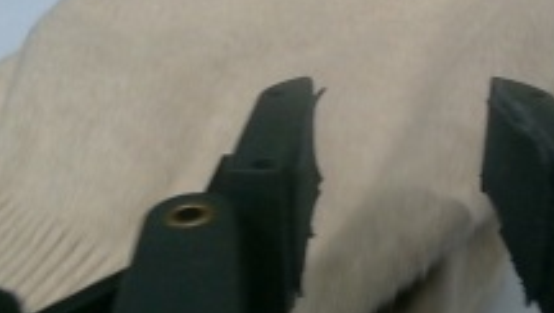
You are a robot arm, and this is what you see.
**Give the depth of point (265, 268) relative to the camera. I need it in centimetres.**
8.0 centimetres.

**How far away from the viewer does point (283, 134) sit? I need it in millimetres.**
85 millimetres.

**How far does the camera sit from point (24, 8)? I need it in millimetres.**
304 millimetres.

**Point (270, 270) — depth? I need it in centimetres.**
8.0 centimetres.

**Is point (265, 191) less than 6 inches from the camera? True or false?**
True.

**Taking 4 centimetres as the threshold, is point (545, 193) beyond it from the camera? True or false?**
True.

